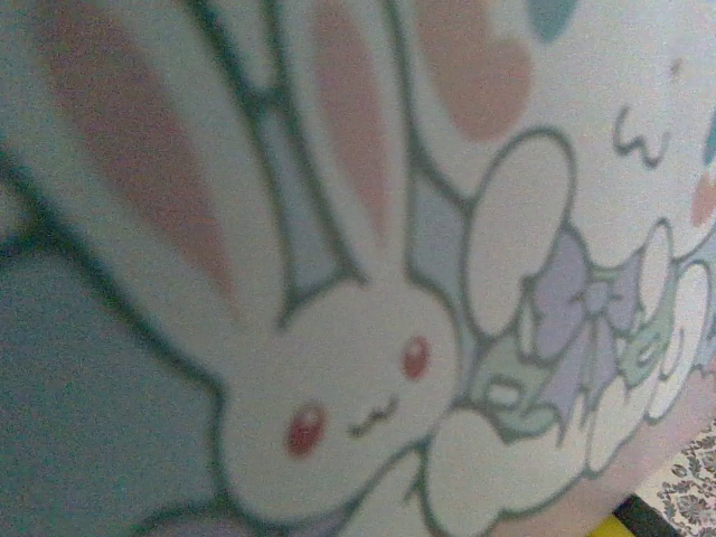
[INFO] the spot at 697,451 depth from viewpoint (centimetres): 51.2
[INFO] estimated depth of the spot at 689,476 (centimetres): 51.1
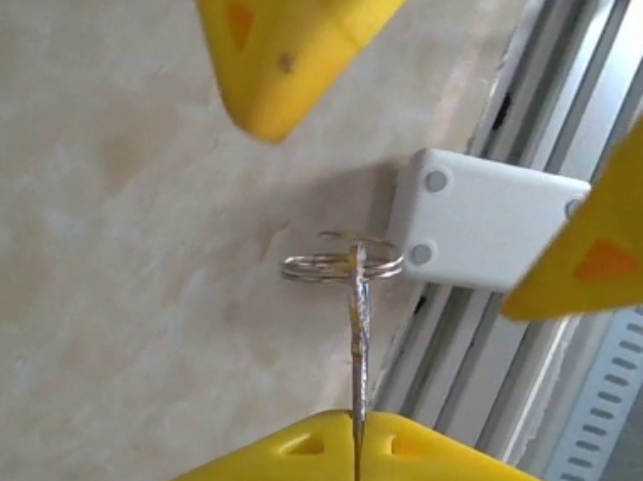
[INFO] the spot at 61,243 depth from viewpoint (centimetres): 31.5
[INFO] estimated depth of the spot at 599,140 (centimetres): 36.1
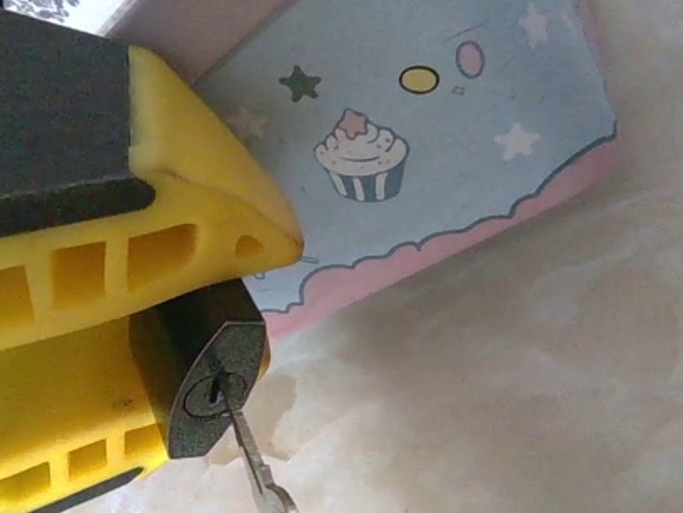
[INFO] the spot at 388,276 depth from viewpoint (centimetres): 15.0
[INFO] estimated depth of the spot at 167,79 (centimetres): 10.4
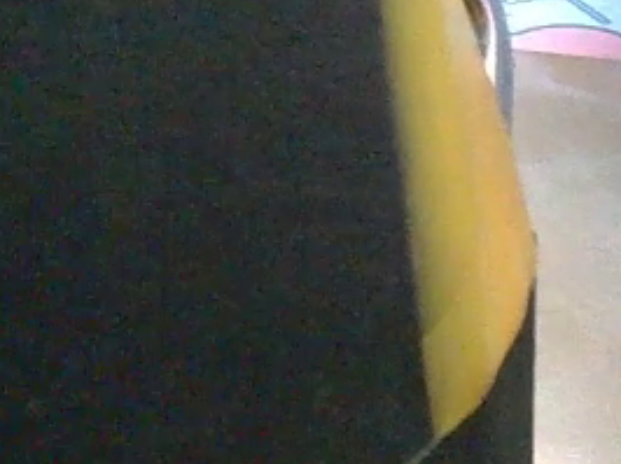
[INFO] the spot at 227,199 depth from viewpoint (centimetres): 4.3
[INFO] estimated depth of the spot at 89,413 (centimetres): 3.9
